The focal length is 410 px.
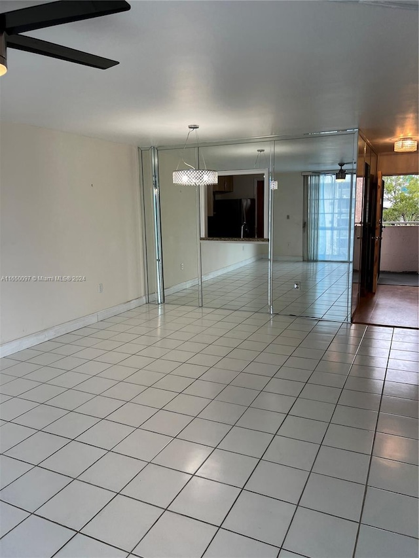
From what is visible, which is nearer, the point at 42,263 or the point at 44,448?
the point at 44,448

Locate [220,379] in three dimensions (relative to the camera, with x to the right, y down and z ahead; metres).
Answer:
(0.09, 0.81, 3.27)

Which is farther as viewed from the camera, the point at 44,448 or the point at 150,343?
the point at 150,343

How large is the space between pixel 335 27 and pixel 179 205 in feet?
13.9

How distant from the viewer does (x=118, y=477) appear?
2.12 metres

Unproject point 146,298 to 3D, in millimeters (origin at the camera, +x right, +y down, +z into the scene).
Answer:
(-926, 291, 6020)

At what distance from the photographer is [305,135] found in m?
4.77

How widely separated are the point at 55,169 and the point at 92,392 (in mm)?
2479

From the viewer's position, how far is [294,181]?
5.62 metres

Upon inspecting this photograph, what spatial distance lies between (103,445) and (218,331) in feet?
7.60

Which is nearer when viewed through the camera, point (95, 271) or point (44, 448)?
point (44, 448)

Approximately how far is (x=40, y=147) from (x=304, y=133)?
2917 mm

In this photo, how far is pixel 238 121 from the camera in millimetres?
3982

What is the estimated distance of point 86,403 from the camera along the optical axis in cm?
293

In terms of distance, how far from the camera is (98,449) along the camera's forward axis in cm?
236

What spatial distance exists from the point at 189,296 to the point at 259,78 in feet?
12.7

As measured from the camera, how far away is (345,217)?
503 centimetres

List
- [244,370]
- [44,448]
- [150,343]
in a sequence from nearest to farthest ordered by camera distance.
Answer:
[44,448], [244,370], [150,343]

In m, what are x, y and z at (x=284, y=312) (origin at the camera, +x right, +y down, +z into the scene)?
(0.98, 0.44, 5.30)

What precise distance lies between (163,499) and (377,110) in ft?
11.5

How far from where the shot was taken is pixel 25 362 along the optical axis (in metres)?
3.73

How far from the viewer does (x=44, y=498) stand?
1971 millimetres

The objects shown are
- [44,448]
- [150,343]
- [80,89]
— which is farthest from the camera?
[150,343]
